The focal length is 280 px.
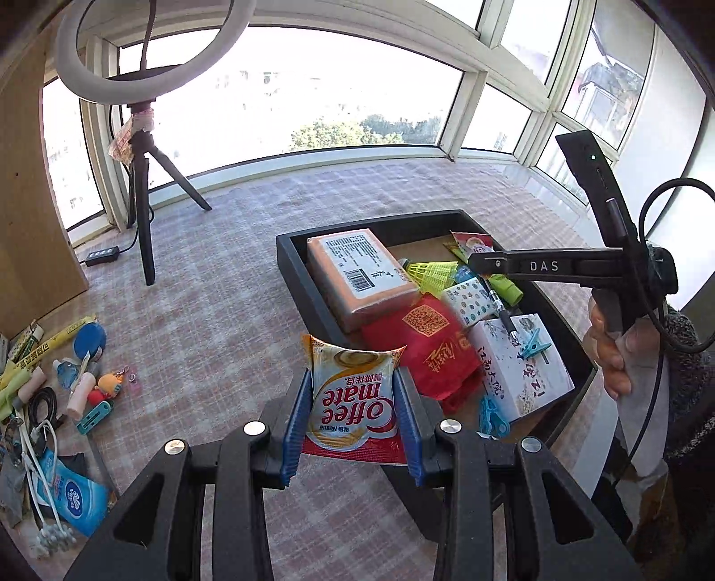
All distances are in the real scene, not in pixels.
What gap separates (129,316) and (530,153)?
5.321ft

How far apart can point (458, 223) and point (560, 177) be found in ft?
3.884

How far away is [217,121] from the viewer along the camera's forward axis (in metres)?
0.365

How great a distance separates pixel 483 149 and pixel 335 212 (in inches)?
35.25

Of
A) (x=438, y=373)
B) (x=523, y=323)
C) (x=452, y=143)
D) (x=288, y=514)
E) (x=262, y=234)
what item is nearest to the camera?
(x=288, y=514)

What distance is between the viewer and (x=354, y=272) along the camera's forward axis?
28.1 centimetres

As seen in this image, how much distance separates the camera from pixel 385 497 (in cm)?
19.5

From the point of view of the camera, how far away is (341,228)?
1.097ft

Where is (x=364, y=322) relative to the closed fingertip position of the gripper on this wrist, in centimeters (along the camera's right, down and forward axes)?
(1.2, -1.5, 14.2)

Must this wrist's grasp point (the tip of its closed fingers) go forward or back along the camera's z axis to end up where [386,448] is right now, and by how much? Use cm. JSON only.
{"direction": "back", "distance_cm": 2.0}

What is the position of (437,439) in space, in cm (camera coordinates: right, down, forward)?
(2.6, 4.3, 7.5)

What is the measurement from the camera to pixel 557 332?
31.9cm

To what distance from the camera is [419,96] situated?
56.7 cm

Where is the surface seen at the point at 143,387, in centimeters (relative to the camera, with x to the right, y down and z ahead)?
(-21.0, 8.4, 20.6)

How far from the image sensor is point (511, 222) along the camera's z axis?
0.570 meters

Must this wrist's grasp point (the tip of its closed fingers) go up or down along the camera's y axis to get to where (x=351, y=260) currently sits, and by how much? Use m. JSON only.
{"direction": "up", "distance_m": 0.080}

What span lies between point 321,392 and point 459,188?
66.0 centimetres

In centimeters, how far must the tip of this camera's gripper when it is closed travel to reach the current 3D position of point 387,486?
14.8

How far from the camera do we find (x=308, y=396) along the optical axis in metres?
0.108

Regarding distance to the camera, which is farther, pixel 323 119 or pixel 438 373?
pixel 323 119

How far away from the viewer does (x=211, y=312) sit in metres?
0.278

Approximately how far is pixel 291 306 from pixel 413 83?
25.39 inches

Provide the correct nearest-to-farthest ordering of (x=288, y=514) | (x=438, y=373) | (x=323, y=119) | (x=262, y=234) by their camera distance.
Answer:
1. (x=288, y=514)
2. (x=438, y=373)
3. (x=262, y=234)
4. (x=323, y=119)

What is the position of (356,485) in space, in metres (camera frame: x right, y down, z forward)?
(0.003, 0.157, 0.199)

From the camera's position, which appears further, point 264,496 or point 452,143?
point 452,143

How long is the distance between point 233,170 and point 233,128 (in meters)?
0.084

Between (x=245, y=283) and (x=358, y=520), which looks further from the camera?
(x=245, y=283)
